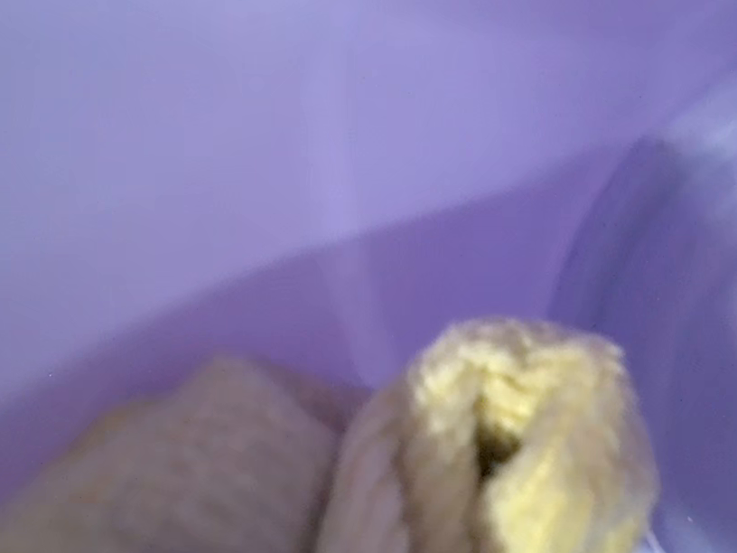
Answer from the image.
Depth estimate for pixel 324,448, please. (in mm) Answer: Pixel 324,448 sits about 81 mm away.
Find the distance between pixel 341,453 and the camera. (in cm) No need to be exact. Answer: That's 8 cm.
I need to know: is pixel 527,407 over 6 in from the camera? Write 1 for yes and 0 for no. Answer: 0
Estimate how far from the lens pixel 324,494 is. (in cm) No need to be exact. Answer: Around 8 cm.
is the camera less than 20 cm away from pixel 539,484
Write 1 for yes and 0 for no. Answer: 1
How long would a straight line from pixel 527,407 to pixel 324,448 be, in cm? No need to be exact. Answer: Looks like 3 cm.
